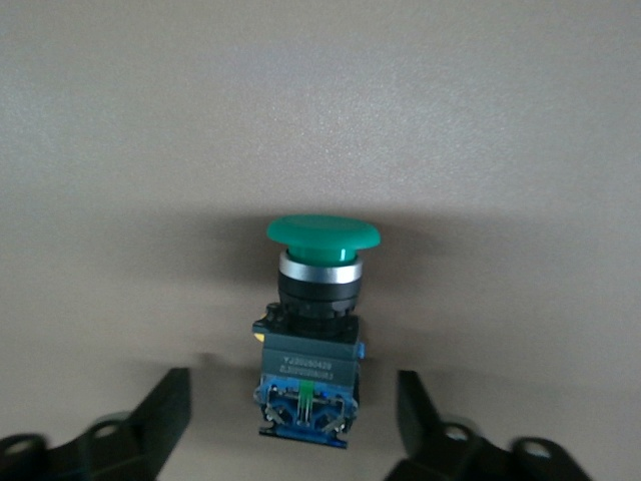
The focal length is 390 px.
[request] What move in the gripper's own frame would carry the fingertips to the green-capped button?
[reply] right by 0.9 centimetres, up by 6.4 centimetres, back by 2.9 centimetres
